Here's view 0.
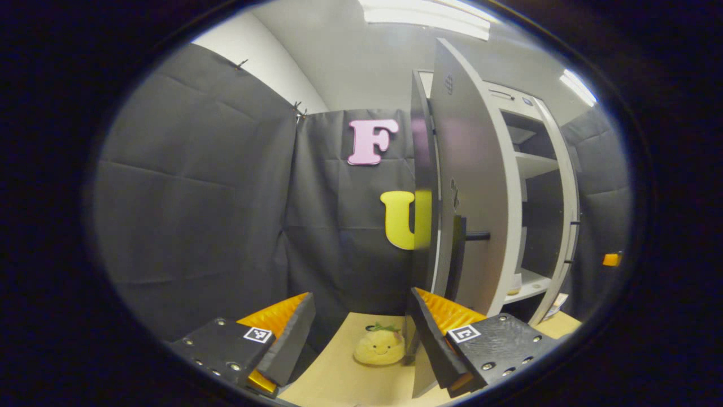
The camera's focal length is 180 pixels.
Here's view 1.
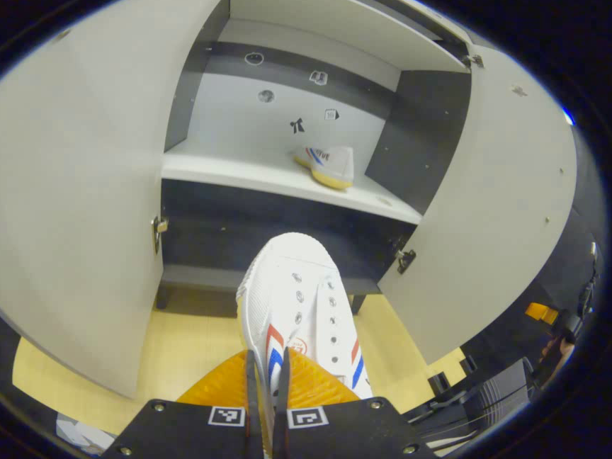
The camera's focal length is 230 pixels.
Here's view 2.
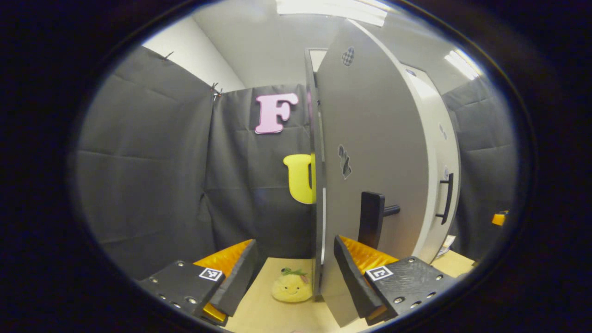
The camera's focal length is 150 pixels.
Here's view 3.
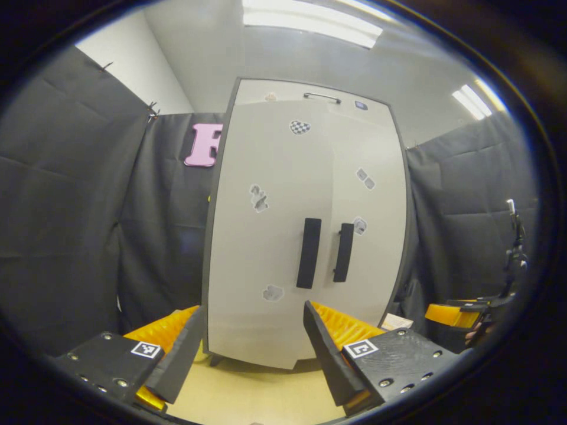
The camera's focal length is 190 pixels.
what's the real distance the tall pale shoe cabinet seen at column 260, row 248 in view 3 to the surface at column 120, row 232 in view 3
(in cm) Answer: Around 95.3cm
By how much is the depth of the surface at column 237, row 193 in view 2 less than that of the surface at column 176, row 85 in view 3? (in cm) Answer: 82.3cm
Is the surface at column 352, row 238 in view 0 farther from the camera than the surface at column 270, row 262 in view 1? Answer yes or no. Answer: Yes
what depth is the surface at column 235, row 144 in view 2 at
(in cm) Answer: Around 92.6cm
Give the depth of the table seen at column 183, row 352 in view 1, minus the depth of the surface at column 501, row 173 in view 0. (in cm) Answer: 10.8cm
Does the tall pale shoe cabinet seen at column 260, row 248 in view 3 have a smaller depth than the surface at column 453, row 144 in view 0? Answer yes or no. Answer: No
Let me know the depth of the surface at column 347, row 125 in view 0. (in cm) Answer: Around 106.4cm
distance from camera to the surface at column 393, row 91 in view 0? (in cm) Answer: Around 215.2cm
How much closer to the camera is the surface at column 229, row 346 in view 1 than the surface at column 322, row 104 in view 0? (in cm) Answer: 208.7cm
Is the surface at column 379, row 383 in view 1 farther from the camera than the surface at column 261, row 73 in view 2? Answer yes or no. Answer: No
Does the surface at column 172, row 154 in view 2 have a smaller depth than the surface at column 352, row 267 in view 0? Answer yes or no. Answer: Yes
